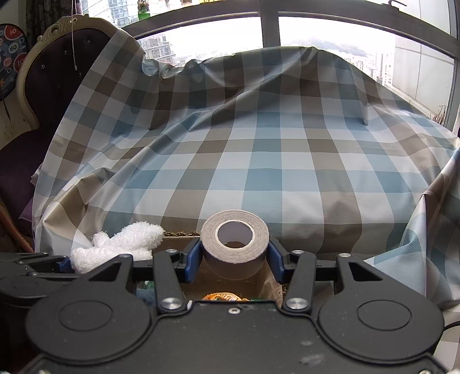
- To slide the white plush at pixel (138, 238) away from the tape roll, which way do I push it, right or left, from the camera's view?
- left
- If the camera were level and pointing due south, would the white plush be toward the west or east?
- east
